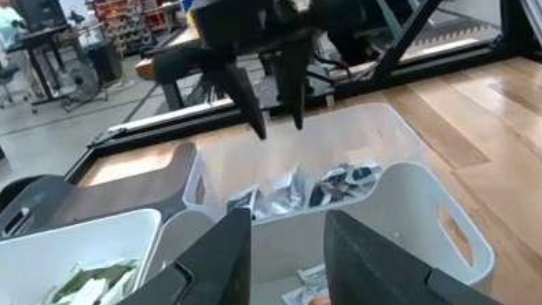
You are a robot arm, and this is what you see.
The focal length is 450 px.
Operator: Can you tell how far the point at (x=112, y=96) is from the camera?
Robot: I'd estimate 435.6 cm.
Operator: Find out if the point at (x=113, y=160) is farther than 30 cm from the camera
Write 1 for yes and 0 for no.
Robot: 1
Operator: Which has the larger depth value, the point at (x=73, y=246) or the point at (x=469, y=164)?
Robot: The point at (x=469, y=164), by depth.
